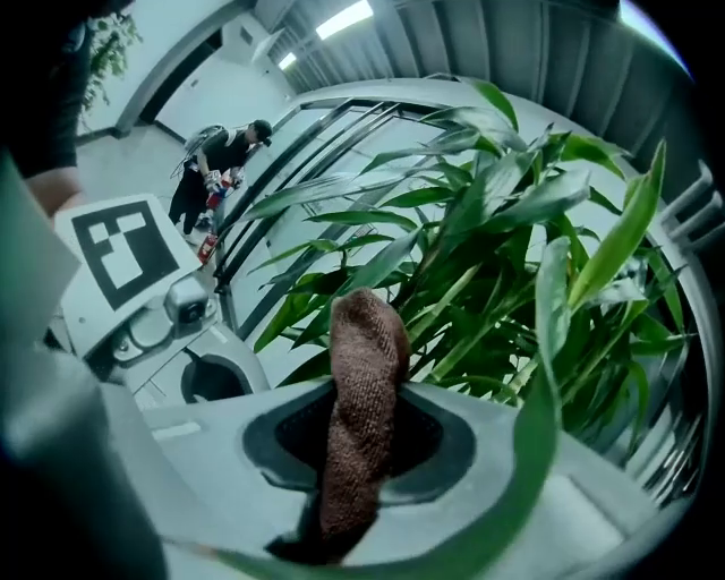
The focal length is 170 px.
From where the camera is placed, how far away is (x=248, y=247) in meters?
1.473

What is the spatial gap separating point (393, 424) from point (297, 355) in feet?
2.962

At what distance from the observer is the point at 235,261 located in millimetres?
1516

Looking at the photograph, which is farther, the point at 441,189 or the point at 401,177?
the point at 441,189

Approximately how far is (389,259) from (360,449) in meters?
0.144

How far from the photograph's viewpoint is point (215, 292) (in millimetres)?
1495

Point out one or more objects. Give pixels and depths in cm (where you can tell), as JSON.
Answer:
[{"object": "brown cloth", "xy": [364, 373], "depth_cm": 7.7}, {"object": "person", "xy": [221, 153]}]

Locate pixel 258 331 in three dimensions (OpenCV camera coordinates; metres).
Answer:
(-0.743, 0.294, 1.077)

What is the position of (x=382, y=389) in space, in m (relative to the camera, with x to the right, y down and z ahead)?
(0.008, 0.047, 0.074)

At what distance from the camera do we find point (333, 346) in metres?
0.095

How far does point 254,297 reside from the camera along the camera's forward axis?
1.238 m

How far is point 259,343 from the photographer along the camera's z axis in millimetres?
276

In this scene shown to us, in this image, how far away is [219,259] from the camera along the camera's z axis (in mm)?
1670

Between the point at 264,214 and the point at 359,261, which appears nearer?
the point at 264,214

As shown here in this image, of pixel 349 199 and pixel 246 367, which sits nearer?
pixel 246 367

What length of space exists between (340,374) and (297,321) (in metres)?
0.252

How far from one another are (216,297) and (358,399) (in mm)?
2085

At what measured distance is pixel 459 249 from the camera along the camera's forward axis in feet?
0.371
